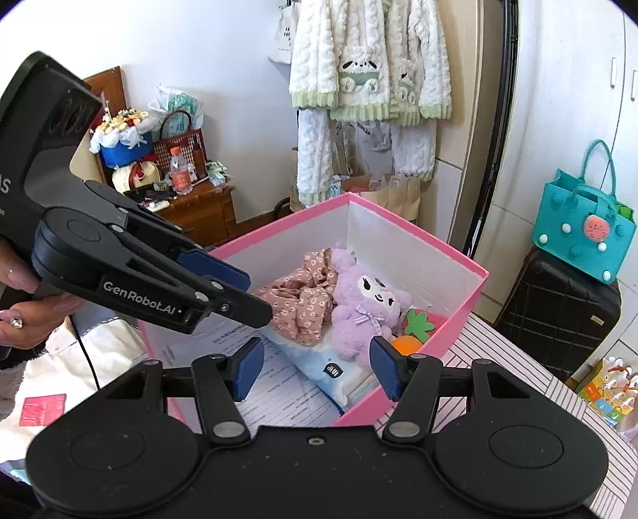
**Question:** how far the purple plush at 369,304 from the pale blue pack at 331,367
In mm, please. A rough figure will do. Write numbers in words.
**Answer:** seventy millimetres

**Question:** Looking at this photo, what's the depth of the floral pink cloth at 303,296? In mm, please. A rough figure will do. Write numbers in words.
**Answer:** two hundred eighty-nine millimetres

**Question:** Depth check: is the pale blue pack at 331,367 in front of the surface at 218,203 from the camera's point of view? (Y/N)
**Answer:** Y

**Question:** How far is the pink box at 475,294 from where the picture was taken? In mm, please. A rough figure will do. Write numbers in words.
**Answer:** two hundred forty-eight millimetres

